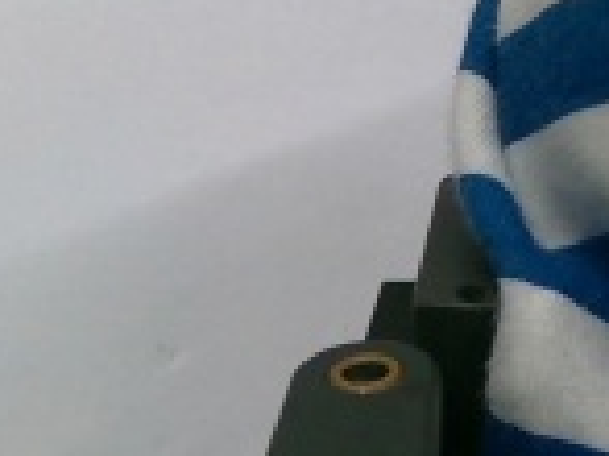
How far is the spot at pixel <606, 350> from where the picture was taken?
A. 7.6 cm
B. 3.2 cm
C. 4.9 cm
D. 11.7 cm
A
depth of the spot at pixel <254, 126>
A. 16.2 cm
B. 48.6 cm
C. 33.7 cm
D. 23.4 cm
D
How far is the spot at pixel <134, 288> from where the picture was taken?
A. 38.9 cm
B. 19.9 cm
B
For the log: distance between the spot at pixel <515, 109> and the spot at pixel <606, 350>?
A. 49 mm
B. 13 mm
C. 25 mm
C
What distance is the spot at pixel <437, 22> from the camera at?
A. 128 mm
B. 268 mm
B
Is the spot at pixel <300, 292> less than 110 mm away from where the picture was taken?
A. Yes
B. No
B
